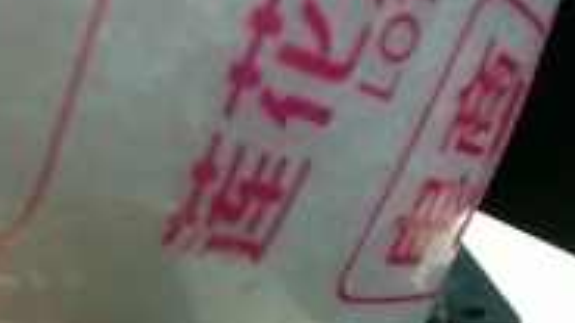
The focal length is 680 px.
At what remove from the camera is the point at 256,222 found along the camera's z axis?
0.233 feet

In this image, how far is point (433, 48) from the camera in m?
0.07

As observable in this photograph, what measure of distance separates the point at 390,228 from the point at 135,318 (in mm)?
31

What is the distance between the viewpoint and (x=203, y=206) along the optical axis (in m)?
0.07

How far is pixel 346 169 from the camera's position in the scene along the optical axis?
6.3 cm

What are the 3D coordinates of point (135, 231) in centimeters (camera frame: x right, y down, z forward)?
(-1.5, 0.7, 6.8)

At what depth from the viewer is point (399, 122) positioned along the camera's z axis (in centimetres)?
6.4

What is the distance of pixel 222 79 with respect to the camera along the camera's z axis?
0.201ft

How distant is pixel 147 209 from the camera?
6.6cm

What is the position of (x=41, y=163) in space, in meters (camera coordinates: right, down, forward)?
(-0.022, 0.000, 0.061)

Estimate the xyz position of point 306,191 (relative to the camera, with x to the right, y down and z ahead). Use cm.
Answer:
(0.2, 0.3, 7.1)

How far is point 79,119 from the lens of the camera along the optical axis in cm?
6.0

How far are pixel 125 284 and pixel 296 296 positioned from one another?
0.062 feet

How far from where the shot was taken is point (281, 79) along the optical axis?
0.06m

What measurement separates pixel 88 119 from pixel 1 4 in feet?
0.04
